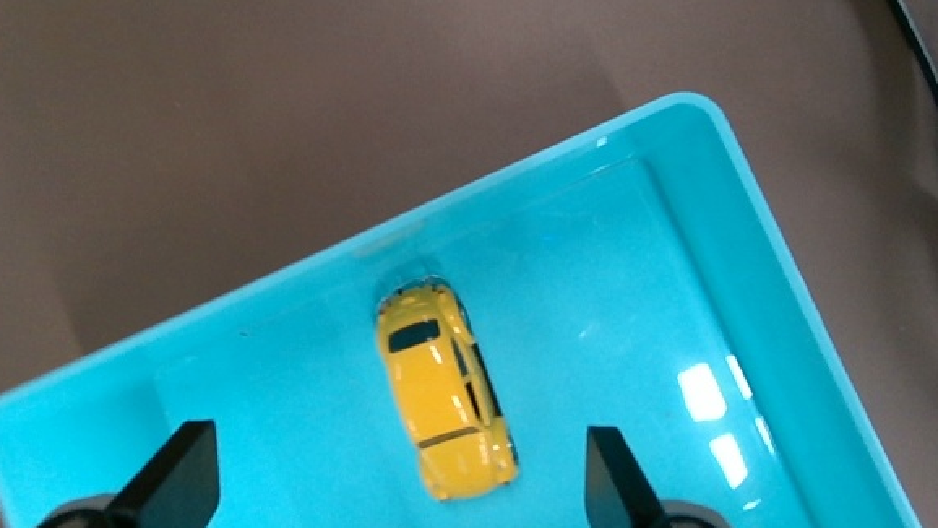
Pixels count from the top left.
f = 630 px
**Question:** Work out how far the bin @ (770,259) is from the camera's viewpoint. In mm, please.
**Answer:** 216

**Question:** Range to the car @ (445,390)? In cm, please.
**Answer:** 29.6

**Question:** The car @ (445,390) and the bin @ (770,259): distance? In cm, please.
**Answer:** 15.4

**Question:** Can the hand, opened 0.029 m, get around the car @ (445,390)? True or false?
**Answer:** False

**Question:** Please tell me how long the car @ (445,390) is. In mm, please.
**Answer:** 106

